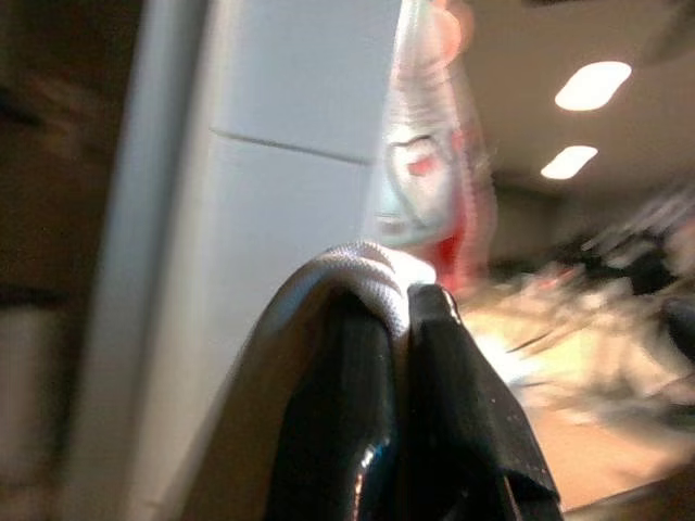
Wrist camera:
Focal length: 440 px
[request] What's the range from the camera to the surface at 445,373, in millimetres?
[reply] 64 mm
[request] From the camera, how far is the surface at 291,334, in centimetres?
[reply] 8.3 cm
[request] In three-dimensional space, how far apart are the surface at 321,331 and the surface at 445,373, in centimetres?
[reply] 2.4 cm
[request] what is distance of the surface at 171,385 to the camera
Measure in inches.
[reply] 13.5 in
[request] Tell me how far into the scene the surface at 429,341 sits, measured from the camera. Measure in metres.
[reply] 0.070 m
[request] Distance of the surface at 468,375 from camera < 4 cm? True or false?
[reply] false
